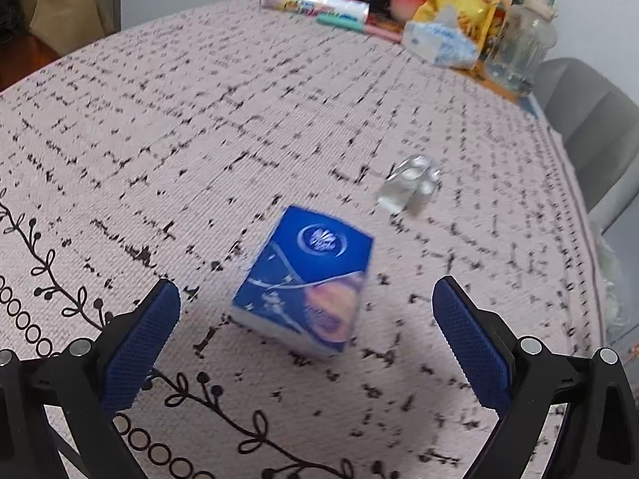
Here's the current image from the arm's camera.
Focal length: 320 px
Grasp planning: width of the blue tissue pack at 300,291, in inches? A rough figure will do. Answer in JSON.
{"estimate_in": 2}

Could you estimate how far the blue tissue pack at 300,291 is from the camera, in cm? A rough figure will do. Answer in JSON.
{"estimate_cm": 14}

